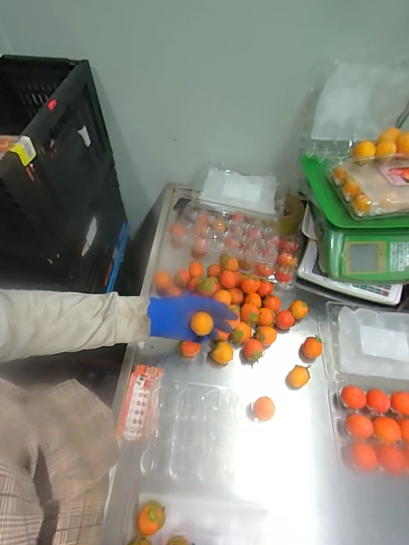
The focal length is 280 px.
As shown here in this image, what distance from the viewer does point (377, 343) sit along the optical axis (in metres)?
0.58

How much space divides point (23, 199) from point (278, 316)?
505 millimetres

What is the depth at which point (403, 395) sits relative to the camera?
500mm

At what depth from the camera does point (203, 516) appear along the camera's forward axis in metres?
0.42

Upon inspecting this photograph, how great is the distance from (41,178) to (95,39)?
11.84 inches

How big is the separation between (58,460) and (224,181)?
683 mm

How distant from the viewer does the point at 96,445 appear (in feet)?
1.30

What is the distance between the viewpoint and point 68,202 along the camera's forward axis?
576 mm

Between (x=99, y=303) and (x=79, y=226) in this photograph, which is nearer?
(x=99, y=303)

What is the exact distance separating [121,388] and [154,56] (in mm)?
650

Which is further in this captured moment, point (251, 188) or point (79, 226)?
point (251, 188)

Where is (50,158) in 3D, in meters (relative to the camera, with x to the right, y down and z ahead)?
(-0.277, -0.206, 0.501)

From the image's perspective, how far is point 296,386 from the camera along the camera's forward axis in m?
0.53

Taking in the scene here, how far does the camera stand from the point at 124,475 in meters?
0.45

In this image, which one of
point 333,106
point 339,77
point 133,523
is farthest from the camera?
point 333,106

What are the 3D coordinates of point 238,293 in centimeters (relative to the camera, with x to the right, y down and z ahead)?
(7.5, 4.7, 61.9)

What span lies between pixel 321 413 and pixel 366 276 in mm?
285

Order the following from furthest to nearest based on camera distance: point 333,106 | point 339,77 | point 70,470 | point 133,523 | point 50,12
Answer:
point 333,106, point 339,77, point 50,12, point 133,523, point 70,470

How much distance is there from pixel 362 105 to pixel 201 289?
54.9cm

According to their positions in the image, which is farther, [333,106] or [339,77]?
[333,106]

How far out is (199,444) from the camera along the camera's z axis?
0.47m

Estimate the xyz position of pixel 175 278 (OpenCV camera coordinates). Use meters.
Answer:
(-0.064, 0.013, 0.628)

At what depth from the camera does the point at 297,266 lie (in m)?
0.68
